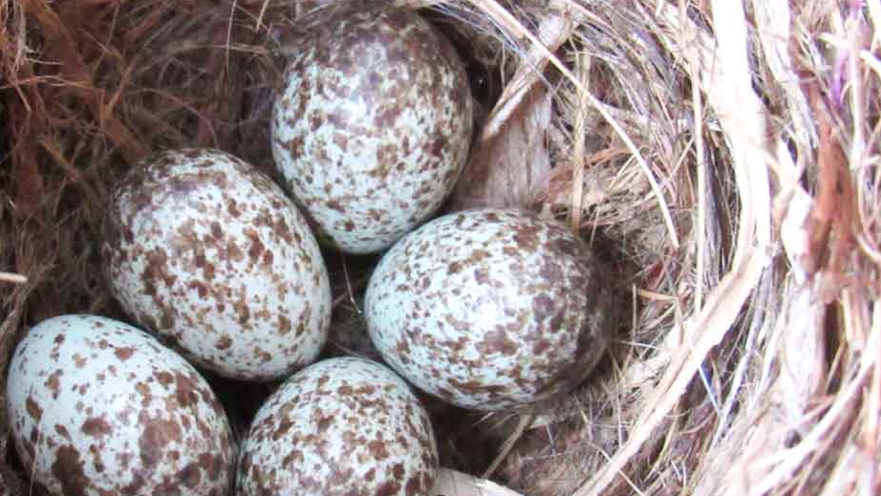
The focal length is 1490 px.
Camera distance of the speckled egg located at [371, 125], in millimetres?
121 mm

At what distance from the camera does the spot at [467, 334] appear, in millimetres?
118 mm

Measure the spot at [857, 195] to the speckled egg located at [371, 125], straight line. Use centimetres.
3.8 cm

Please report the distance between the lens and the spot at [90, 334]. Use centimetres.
11.7 cm

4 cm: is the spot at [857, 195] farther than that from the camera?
yes

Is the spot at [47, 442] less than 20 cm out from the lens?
yes

